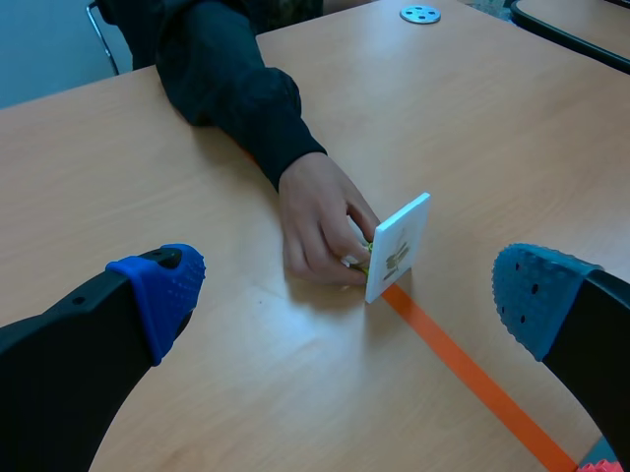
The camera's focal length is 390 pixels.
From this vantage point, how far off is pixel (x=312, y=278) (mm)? 329
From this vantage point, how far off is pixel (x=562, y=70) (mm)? 561
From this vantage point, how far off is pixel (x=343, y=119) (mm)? 480
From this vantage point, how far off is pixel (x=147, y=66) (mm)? 571
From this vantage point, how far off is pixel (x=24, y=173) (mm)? 413
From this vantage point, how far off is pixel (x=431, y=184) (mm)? 417
